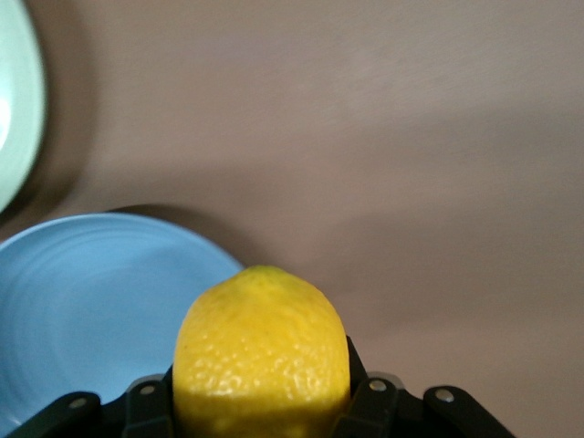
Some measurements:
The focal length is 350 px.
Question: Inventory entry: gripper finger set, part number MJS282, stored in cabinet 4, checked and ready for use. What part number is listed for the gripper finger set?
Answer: The part number listed is MJS282.

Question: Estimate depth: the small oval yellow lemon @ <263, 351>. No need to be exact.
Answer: 10 cm

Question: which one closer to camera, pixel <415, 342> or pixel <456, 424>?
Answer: Pixel <456, 424>

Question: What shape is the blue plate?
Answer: Round

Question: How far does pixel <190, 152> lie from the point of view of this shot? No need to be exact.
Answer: 21 cm

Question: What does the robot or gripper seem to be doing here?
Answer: Gripping a lemon

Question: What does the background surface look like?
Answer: It is a plain, brownish-beige surface with soft shadows on it.

